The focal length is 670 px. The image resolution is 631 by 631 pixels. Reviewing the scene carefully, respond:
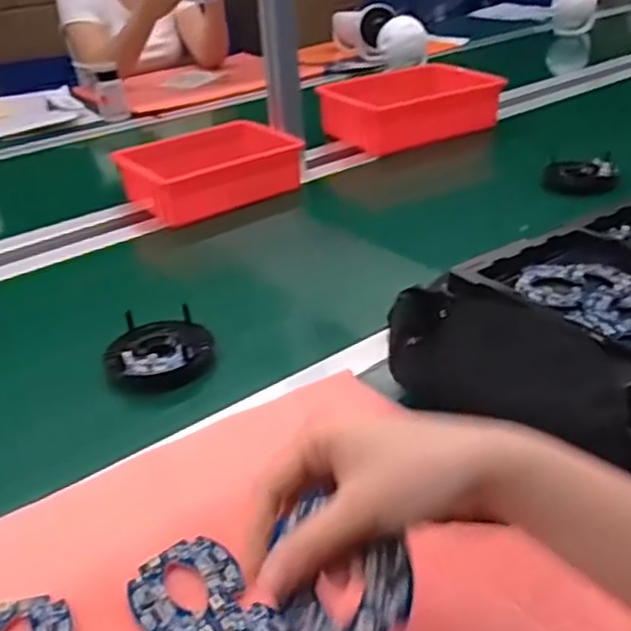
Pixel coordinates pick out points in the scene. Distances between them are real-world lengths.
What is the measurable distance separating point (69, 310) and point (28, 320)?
0.057 metres

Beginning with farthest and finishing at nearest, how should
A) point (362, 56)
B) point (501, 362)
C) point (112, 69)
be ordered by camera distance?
point (362, 56)
point (112, 69)
point (501, 362)

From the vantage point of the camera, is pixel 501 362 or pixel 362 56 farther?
pixel 362 56

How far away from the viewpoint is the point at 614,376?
471 millimetres

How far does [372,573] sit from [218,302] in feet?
2.031

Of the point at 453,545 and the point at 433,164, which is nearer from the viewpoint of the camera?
the point at 453,545

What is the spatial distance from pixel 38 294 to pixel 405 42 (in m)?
1.078

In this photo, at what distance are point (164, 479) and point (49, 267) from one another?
1.793ft

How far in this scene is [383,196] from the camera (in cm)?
120.4

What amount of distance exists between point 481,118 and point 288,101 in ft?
1.255

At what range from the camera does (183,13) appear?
1816 mm

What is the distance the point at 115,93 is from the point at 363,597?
1378 millimetres

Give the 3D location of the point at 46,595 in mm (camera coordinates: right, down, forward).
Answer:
(-170, 176, 423)

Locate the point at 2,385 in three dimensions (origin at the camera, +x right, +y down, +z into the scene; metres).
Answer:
(-0.442, 0.098, 0.946)

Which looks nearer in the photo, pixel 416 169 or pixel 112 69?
pixel 416 169

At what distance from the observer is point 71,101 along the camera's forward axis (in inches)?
58.67

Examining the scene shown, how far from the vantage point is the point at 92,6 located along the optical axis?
1.709m

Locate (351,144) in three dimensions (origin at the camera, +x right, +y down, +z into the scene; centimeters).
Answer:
(6.6, -31.0, 121.9)

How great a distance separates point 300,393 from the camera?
56.4 cm

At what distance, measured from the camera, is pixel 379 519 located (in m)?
0.301

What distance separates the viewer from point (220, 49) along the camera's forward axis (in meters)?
1.773

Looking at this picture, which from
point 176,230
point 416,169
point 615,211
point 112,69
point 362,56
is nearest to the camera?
point 615,211

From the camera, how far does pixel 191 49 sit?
1.858 meters
